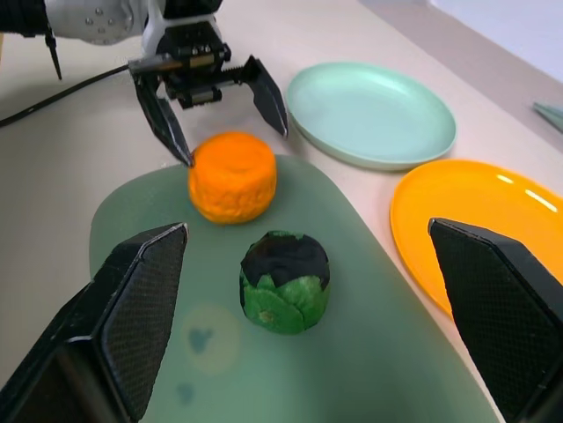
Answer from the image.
[request] Does the orange-yellow blocky toy food surpass 3.9in in width? Yes or no?
[reply] No
